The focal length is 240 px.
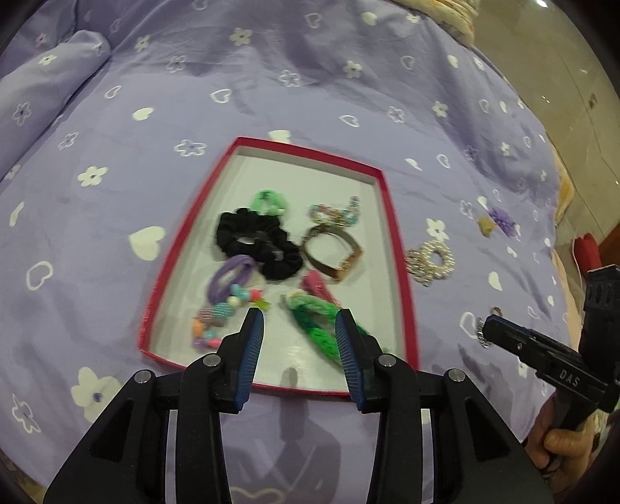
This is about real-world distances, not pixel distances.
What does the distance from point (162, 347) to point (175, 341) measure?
0.039ft

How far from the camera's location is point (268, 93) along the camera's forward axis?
1.186 ft

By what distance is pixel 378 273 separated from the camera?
0.24m

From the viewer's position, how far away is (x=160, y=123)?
11.24 inches

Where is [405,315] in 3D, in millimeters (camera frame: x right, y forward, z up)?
(97, 198, -55)

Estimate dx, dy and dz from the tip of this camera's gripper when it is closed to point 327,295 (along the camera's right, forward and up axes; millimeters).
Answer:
(25, 74, 0)

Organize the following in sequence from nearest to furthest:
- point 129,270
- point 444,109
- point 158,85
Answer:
point 129,270, point 158,85, point 444,109

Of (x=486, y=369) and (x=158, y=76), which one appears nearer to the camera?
(x=486, y=369)

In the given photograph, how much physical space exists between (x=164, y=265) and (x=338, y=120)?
38.0 cm

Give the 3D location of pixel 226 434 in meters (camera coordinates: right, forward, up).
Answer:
(-0.050, 0.124, -0.122)

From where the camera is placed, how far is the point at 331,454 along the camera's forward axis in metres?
0.12

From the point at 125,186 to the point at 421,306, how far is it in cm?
36.4

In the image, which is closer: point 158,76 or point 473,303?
point 473,303

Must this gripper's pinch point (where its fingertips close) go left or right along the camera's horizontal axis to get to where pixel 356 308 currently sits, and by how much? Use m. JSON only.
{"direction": "right", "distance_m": 0.053}

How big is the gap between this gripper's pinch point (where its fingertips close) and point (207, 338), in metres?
0.08

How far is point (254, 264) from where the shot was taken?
19.8 cm

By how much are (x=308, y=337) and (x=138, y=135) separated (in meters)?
0.35

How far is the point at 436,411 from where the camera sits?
0.198 feet

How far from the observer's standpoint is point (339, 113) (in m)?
0.39

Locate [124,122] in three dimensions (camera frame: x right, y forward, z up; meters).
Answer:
(-0.286, 0.266, 0.217)

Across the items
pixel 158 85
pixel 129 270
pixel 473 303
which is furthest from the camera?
pixel 158 85

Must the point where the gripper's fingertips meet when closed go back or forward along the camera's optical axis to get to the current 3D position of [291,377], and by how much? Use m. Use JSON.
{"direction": "forward", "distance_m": 0.036}

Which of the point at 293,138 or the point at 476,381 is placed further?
the point at 293,138

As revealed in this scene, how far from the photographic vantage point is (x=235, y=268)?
0.20 m

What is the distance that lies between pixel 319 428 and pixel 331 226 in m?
0.20

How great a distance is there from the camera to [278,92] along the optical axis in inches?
14.54

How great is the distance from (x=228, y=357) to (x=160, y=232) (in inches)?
6.90
